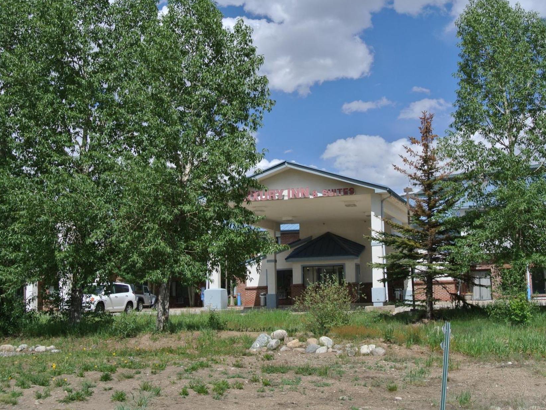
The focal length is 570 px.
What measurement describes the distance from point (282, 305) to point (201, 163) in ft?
69.0

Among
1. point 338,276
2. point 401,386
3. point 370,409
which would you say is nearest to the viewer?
point 370,409

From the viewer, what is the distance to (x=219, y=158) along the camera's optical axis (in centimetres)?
1491

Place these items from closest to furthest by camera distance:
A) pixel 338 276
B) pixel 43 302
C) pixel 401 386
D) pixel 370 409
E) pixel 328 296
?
pixel 370 409 < pixel 401 386 < pixel 328 296 < pixel 43 302 < pixel 338 276

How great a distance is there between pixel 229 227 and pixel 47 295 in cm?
652

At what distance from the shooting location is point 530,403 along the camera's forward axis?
8.09 m

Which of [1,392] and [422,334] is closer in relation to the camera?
[1,392]

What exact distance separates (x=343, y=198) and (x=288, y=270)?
10.7 m

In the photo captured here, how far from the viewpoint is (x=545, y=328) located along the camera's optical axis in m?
14.4

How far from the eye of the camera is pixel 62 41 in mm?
17553

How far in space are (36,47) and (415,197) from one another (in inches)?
489

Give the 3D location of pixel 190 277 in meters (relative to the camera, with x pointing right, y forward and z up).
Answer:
(-2.12, 14.74, -1.86)

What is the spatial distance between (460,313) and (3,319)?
14417 millimetres

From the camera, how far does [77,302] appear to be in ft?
58.8

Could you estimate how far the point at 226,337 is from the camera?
48.3ft

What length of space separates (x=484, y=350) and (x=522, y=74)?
10.5 meters

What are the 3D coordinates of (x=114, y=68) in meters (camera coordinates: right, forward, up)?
(-4.97, 17.97, 4.29)

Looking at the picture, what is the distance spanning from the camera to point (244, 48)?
1681 cm

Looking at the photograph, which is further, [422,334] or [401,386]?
[422,334]

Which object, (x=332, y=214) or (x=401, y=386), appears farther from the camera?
(x=332, y=214)

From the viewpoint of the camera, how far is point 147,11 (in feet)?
60.7

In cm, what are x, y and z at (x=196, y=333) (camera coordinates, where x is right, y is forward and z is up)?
(-202, 1524, -341)

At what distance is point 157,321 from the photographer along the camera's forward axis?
627 inches
